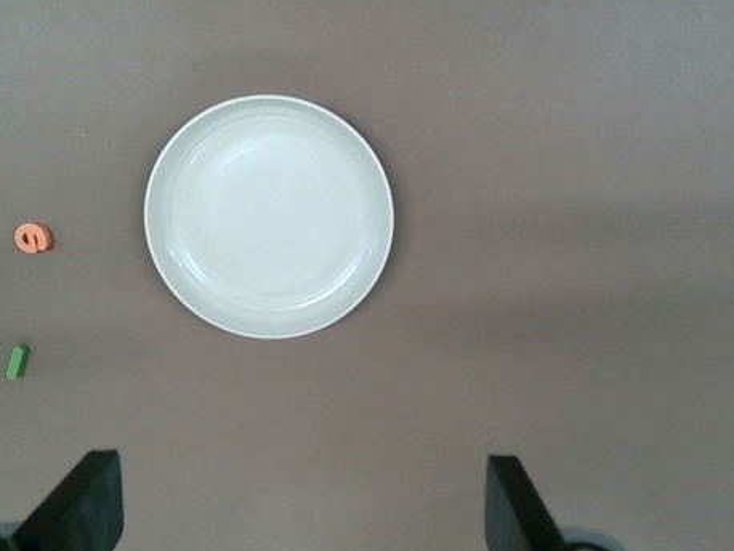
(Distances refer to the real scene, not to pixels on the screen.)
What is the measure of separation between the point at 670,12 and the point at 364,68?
247 millimetres

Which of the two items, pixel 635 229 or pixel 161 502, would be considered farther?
pixel 161 502

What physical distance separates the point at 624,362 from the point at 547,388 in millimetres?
72

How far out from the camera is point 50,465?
571 millimetres

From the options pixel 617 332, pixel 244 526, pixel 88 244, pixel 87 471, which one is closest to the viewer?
pixel 87 471

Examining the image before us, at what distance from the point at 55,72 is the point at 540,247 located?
423 mm

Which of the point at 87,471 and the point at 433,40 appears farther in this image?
the point at 433,40

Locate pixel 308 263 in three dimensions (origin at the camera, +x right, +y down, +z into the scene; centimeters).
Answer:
(-5.0, -1.1, 52.4)

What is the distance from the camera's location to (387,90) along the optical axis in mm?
491

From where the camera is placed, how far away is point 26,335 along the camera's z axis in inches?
21.07

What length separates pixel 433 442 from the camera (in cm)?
58.1

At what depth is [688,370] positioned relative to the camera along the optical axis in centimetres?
57.1

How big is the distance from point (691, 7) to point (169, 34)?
41.3 cm

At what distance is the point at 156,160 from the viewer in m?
0.50

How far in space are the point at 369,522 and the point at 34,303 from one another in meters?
0.37

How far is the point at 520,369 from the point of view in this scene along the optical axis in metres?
0.56

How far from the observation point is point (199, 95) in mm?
485

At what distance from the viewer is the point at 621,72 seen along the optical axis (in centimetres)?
49.6

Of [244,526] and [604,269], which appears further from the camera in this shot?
[244,526]

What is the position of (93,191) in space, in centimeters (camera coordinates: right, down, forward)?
(-22.6, -7.0, 50.3)

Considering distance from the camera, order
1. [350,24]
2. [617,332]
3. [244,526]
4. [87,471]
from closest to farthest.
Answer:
[87,471] < [350,24] < [617,332] < [244,526]

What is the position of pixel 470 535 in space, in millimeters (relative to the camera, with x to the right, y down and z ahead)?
(99, 250, 611)

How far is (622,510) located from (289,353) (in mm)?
355
